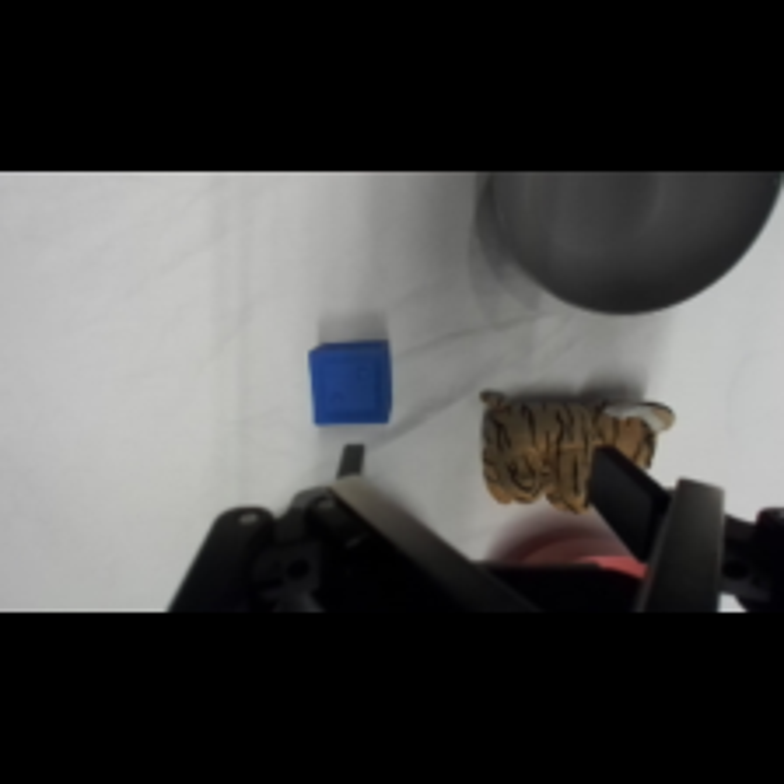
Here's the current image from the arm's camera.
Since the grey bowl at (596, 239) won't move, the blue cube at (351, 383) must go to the right in the image to meet it.
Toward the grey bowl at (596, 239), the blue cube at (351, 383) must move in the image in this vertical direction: up.
